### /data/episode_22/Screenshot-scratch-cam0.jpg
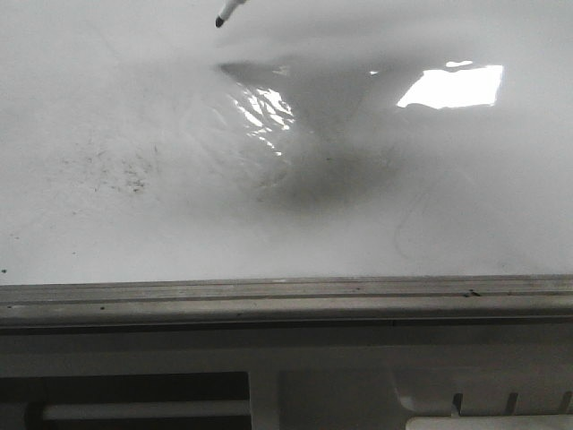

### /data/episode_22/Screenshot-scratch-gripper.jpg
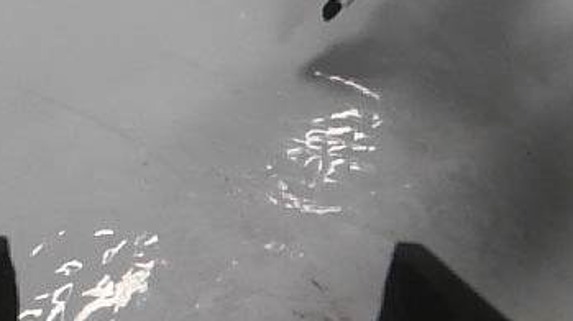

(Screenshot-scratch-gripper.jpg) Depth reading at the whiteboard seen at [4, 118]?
22.0 cm.

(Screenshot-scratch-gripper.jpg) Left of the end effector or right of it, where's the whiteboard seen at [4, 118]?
Left.

